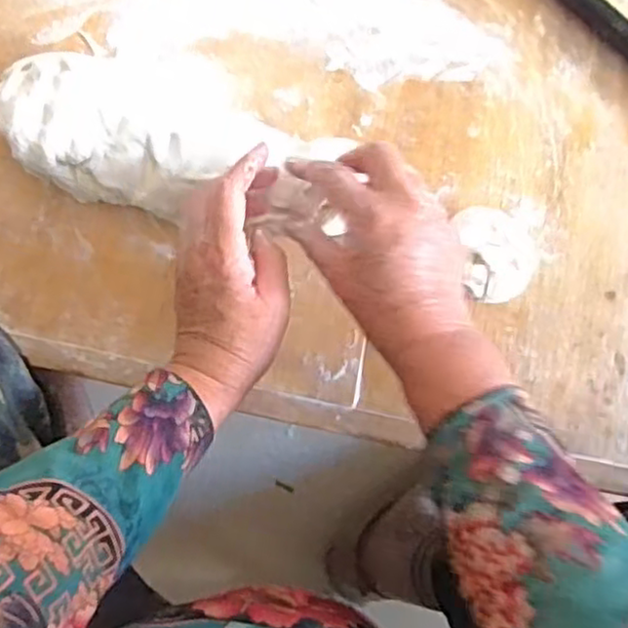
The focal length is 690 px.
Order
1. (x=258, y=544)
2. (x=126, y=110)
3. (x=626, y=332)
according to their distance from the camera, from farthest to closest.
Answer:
1. (x=258, y=544)
2. (x=626, y=332)
3. (x=126, y=110)

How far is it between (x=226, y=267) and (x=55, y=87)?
199 millimetres

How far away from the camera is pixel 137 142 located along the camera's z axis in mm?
470

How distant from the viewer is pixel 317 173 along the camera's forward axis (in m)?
0.42

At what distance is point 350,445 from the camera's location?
768 mm

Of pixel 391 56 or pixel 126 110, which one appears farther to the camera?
pixel 391 56

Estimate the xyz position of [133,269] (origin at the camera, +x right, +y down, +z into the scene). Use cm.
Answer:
(-13.5, -3.4, 49.4)

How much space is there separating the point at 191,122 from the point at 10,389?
22.6cm

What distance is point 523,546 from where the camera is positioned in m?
0.34

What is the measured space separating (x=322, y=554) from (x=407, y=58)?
0.50 m

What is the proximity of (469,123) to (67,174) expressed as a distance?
12.10 inches

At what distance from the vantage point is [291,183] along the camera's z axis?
467mm

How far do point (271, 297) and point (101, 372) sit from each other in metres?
0.16

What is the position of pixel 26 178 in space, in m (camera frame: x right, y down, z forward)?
(-0.222, -0.105, 0.501)

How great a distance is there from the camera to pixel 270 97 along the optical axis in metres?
0.52

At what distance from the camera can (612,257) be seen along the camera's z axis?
0.53 m

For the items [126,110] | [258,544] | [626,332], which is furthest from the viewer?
[258,544]

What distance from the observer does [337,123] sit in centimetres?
52.6

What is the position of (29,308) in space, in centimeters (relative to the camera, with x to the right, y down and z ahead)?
(-21.0, -0.5, 48.8)

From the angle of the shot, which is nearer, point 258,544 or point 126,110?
point 126,110

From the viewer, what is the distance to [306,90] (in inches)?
20.75

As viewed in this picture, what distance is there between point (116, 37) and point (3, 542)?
392 mm
